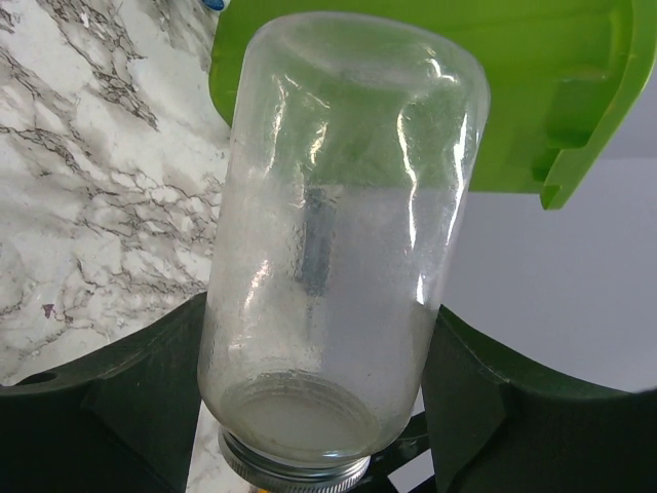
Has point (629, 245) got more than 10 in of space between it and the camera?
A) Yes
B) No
A) Yes
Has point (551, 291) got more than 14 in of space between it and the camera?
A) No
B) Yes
B) Yes
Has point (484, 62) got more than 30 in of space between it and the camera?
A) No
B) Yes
A) No
